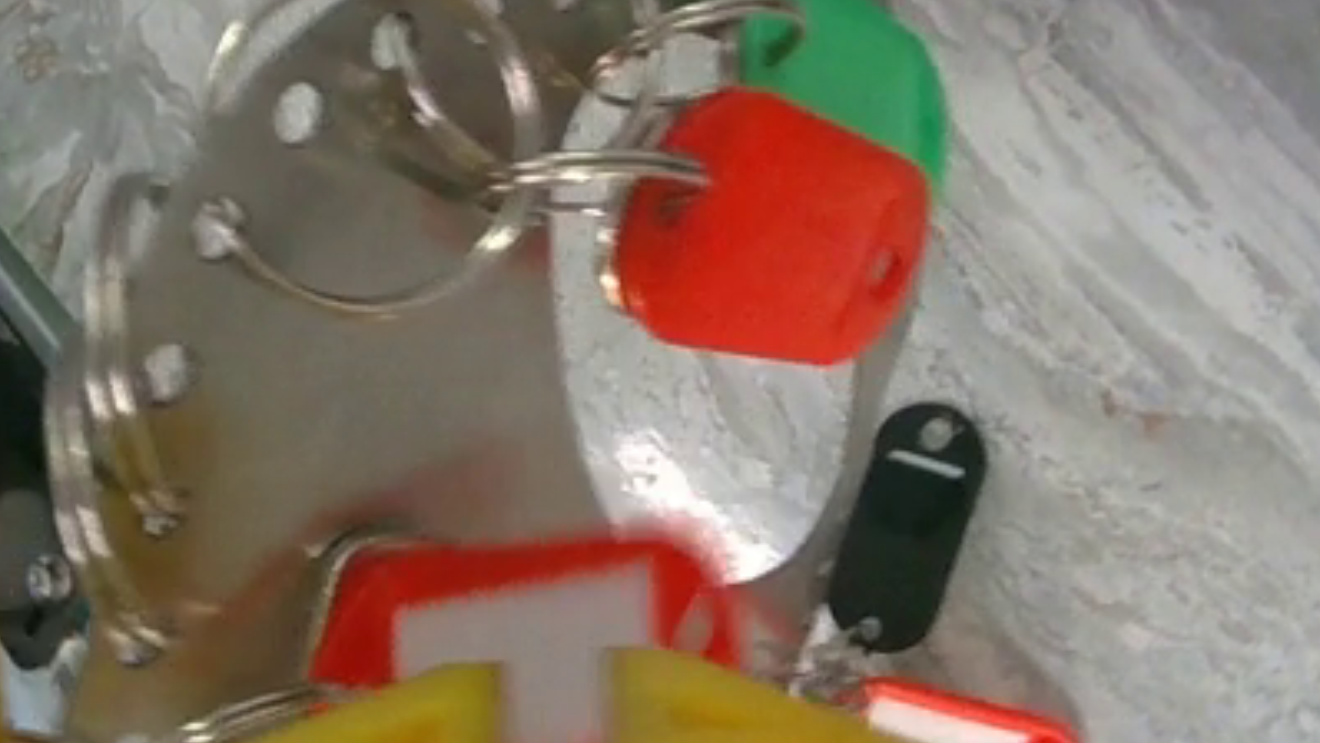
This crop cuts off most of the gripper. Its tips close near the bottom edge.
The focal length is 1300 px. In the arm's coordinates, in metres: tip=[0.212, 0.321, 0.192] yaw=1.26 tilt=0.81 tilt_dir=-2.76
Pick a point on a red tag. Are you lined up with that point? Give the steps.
Red tag: pixel (1009, 741)
Going straight down, the gripper lands at: (1086, 530)
Error right in the image ≈ -0.014 m
Error up in the image ≈ -0.037 m
Image right, in the arm's axes = (cos(yaw), sin(yaw)) = (cos(1.26), sin(1.26)) = (0.306, 0.952)
Image up, in the arm's axes = (-sin(yaw), cos(yaw)) = (-0.952, 0.306)
Move = error right * image right + error up * image up = -0.014 * (0.306, 0.952) + (-0.037) * (-0.952, 0.306) = (0.031, -0.025) m
New position = tip + move = (0.212, 0.321) + (0.031, -0.025) = (0.243, 0.296) m
Length of the move = sqrt(0.031^2 + (-0.025)^2) = 0.040 m
Lined up (within 0.02 m)? 0.040 >= 0.02, so no
